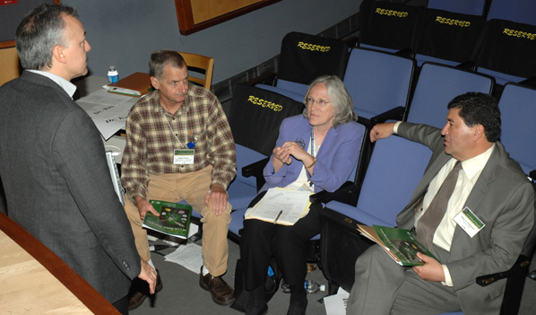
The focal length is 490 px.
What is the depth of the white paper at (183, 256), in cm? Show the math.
Edge pixels: (164, 256), (200, 270)
Actual span: about 27.4 cm
Span in pixels = sqrt((200 - 164)^2 + (270 - 256)^2) = 39 px
Depth = focal length * actual span / span in pixels = 490 * 27.4 / 39 = 344.3 cm
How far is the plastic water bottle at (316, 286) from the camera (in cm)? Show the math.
Edge pixels: (304, 286), (325, 286)
Actual span: about 13.8 cm
Span in pixels = 325 - 304 = 21 px
Depth = focal length * actual span / span in pixels = 490 * 13.8 / 21 = 322.0 cm
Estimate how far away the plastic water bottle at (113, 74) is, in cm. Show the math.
Edge pixels: (111, 65), (114, 83)
Actual span: about 14.6 cm
Span in pixels = sqrt((114 - 111)^2 + (83 - 65)^2) = 18 px
Depth = focal length * actual span / span in pixels = 490 * 14.6 / 18 = 397.4 cm
